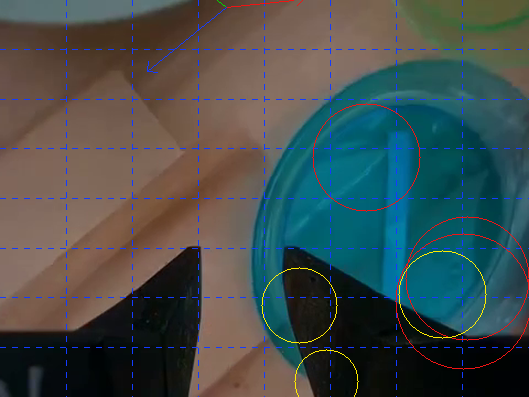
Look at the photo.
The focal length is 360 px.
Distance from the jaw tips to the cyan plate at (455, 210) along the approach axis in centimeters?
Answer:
6.8cm
